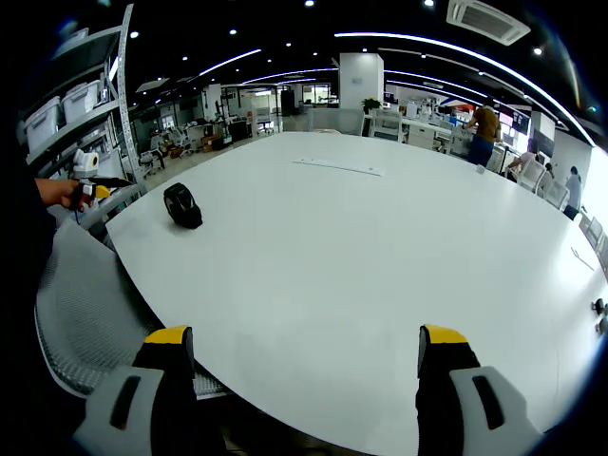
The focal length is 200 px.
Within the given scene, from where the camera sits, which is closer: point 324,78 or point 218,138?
point 218,138

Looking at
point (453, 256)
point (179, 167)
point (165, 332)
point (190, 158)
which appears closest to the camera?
point (165, 332)

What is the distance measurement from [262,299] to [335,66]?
667.9 centimetres

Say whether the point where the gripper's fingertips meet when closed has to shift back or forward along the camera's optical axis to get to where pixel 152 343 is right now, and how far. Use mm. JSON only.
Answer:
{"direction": "back", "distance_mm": 68}

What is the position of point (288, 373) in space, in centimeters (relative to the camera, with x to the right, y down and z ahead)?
(-1.9, 13.9, 16.5)

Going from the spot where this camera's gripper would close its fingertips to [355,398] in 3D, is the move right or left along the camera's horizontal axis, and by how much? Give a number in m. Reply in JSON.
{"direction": "right", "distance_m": 0.042}

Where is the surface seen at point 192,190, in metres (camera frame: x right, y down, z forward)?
(-0.346, -0.133, 0.525)

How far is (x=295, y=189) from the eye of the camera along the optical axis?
1.557 feet

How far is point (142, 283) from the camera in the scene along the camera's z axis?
0.251 m

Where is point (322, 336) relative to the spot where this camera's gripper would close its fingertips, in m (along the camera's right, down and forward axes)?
(0.013, 0.049, 0.072)

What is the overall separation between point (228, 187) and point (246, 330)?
1.369 feet

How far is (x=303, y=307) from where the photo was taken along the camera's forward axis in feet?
0.752

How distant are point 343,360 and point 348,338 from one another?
0.087 ft

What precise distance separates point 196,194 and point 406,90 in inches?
262.63

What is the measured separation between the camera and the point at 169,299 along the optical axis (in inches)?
9.10

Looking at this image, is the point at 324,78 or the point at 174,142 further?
the point at 324,78

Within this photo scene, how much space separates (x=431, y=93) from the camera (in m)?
4.032

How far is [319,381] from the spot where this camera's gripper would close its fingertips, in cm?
8.7

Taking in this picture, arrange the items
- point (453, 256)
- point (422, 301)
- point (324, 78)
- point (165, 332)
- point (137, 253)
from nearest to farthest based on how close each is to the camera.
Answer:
point (165, 332)
point (422, 301)
point (453, 256)
point (137, 253)
point (324, 78)

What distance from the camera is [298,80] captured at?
498.2 centimetres

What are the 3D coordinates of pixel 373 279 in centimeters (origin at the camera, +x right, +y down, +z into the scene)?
(9.0, 6.1, 25.6)

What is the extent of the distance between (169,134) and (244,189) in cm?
530.5

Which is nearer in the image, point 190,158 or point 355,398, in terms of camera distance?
point 355,398

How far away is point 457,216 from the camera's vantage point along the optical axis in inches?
14.59

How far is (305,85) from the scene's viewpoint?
502.2 cm

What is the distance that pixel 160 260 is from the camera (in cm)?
29.4

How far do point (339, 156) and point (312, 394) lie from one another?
2.317ft
